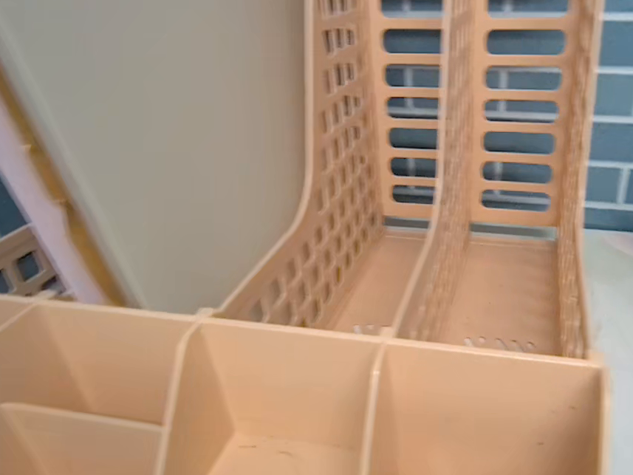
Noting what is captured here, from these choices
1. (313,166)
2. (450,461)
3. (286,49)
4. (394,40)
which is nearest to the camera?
(450,461)

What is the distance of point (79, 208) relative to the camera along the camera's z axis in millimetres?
231

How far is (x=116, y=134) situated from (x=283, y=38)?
16.6cm

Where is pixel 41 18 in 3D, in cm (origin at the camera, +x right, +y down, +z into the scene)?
(-9.8, -7.6, 21.7)

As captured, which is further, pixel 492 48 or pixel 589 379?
pixel 492 48

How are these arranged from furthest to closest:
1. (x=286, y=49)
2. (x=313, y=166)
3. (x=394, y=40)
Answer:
(x=394, y=40)
(x=286, y=49)
(x=313, y=166)

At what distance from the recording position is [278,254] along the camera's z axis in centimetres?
27.4

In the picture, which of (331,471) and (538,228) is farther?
(538,228)

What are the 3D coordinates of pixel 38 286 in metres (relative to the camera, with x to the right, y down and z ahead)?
(-0.161, 0.028, 0.350)

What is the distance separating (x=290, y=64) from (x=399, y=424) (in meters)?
0.263

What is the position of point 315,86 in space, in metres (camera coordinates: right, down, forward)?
(0.002, -0.082, 0.301)

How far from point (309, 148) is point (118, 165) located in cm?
10.3

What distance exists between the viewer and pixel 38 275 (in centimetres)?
35.1

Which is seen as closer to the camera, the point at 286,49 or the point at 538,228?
the point at 286,49

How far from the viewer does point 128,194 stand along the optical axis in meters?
0.248

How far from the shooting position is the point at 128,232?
0.810 ft

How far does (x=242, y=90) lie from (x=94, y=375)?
16.7 centimetres

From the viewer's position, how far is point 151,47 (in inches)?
10.22

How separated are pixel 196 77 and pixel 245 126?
4.7cm

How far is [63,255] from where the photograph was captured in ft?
0.766

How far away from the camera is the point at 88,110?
23.2cm

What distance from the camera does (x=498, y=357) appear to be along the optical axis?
0.169 meters

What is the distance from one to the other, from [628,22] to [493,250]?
0.204 metres
